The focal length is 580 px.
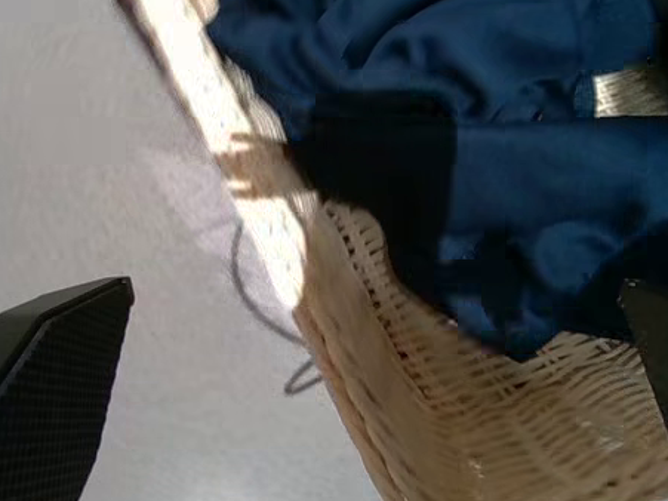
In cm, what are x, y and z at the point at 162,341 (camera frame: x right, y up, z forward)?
(-17.8, -9.4, 59.7)

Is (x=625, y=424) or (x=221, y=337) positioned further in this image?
(x=221, y=337)

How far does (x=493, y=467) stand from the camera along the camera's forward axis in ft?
0.707

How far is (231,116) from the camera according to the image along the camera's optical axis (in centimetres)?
18.7

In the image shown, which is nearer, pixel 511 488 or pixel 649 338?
pixel 649 338

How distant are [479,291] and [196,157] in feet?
1.407

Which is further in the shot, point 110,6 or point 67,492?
point 110,6

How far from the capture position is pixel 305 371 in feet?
1.939

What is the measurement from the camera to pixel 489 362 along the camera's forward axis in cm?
23.8

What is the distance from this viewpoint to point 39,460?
0.250ft

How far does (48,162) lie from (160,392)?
0.268m

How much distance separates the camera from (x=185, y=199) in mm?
589

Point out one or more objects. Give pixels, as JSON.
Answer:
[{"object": "navy garment", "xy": [464, 57]}]

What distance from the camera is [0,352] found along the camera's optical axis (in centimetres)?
7.5

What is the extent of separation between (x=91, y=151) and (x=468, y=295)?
49.1cm

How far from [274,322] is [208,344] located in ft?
0.239

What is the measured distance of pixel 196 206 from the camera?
0.589m

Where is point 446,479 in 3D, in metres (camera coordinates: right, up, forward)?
(0.040, -0.081, 0.209)
